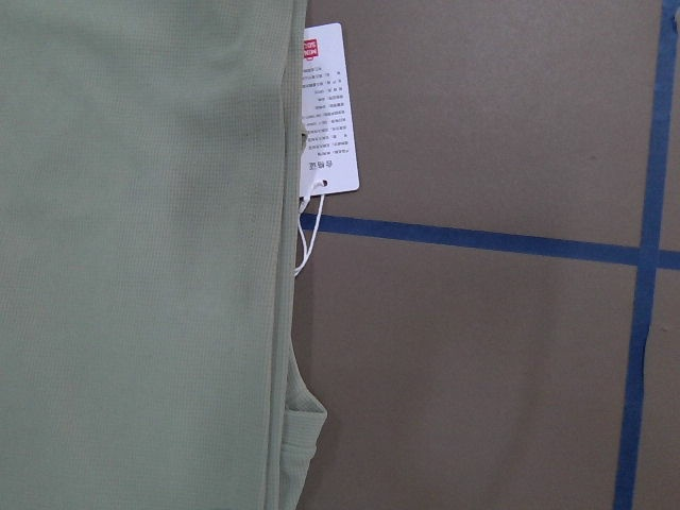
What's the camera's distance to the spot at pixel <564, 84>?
about 0.275 meters
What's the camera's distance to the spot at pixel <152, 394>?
about 0.281 meters
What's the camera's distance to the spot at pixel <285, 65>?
about 0.284 meters
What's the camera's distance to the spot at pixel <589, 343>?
about 0.266 meters
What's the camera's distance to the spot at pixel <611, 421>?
about 0.263 meters
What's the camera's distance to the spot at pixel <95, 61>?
about 0.298 meters
